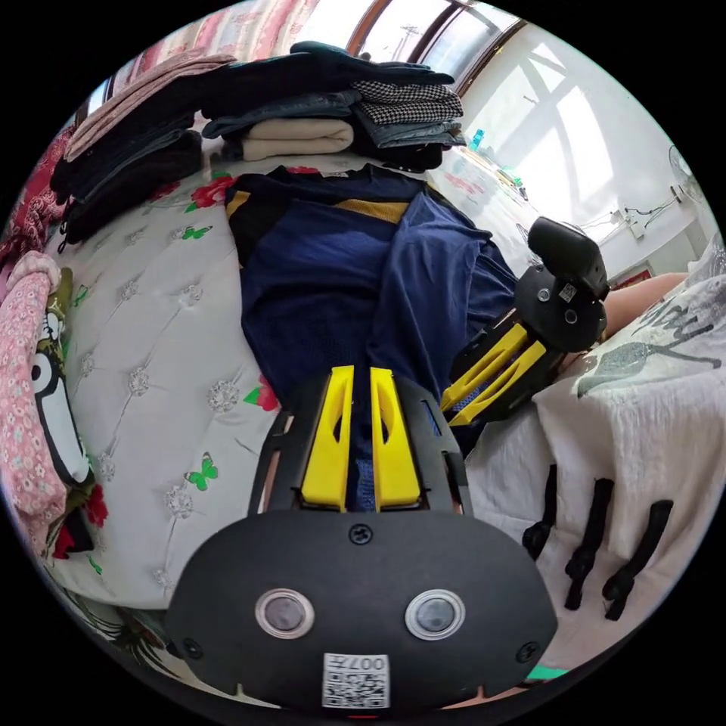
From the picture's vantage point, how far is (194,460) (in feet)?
0.536

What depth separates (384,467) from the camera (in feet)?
0.229

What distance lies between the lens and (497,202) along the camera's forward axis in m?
0.674

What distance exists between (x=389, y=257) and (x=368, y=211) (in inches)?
5.05

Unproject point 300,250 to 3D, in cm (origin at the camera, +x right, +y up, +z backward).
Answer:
(-8.8, 16.2, -25.8)

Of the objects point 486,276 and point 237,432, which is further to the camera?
point 486,276

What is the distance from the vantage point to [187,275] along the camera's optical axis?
0.213 metres

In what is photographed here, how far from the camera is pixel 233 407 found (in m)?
0.194

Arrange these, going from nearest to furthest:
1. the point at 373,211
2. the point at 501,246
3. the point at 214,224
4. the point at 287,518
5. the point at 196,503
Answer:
1. the point at 287,518
2. the point at 196,503
3. the point at 214,224
4. the point at 373,211
5. the point at 501,246

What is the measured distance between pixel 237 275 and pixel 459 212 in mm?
531

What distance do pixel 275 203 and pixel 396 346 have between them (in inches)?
12.18

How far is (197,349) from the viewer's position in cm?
19.7

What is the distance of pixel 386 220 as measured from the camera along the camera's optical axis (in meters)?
0.333

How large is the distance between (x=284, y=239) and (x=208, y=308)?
14.1cm

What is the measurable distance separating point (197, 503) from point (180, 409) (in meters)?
0.100

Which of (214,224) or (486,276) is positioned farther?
(486,276)

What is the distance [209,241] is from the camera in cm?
23.6

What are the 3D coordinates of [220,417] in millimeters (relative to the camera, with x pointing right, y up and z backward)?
(-149, -49, -187)

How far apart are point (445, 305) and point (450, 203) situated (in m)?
0.381

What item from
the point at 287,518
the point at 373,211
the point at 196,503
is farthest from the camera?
the point at 373,211

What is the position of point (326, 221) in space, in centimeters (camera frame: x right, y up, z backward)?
(-6.1, 23.4, -28.9)

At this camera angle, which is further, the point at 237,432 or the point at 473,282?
the point at 473,282

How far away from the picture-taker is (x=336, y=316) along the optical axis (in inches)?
9.82
